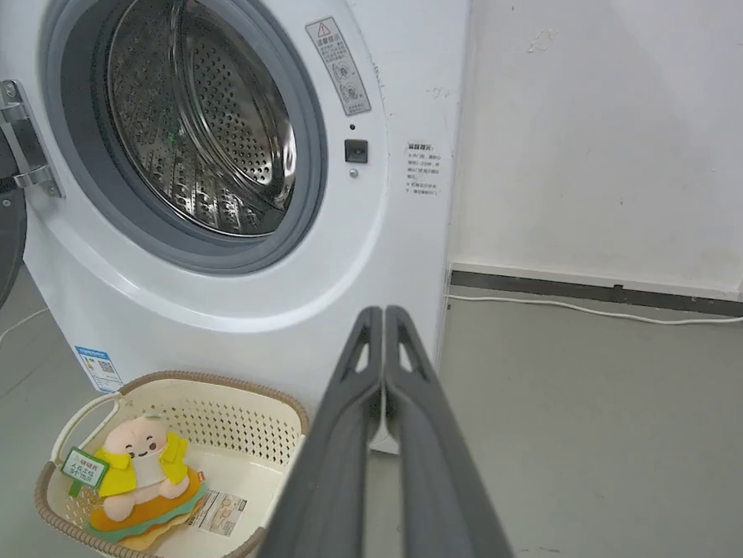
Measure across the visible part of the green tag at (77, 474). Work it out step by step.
Real span ≈ 5.1 cm
Edges: (61, 466), (98, 484)
Span in pixels = √((98 - 61)² + (484 - 466)²) = 41 px
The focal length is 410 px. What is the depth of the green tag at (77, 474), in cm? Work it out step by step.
Distance = focal length · real span / span in pixels = 410 · 5.1 / 41 = 51.0 cm
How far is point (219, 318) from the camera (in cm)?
55.9
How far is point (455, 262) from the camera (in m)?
0.993
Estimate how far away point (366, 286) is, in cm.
45.2
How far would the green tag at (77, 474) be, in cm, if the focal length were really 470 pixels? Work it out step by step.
Distance = focal length · real span / span in pixels = 470 · 5.1 / 41 = 58.5 cm
